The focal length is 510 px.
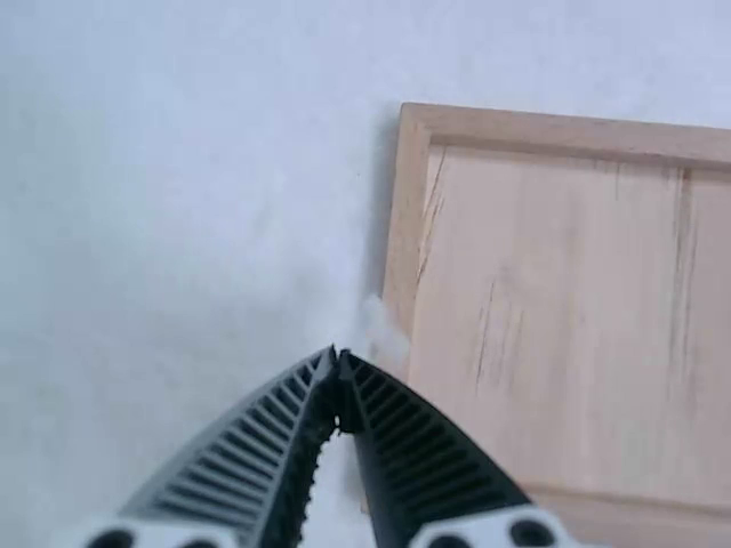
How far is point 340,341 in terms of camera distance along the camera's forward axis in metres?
0.160

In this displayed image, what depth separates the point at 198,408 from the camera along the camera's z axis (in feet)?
0.523

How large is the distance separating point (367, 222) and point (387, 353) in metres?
0.042

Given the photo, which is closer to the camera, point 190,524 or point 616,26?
point 190,524

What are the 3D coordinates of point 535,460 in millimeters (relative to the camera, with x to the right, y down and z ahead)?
(51, 54, 154)

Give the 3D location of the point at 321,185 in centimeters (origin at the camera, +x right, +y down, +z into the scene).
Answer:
(-1.4, -3.0, 16.6)

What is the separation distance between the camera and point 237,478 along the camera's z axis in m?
0.088

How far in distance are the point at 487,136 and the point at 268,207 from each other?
0.241 ft

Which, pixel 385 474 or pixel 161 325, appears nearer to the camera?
pixel 385 474

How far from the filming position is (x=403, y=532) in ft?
0.260

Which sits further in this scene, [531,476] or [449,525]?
[531,476]

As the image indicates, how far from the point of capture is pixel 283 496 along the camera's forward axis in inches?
3.37

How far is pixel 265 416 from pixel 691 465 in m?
0.130

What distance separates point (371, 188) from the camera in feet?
0.543

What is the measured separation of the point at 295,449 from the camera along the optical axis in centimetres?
9.5

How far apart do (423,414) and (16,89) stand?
17.3 centimetres

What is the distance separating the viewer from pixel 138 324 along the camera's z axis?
6.41 inches

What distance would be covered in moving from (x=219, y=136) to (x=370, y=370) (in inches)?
3.84

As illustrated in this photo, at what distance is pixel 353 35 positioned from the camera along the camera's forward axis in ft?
0.562

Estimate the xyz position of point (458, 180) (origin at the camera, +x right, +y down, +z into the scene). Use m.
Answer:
(0.030, -0.031, 0.165)

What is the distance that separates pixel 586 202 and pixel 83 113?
0.166 metres
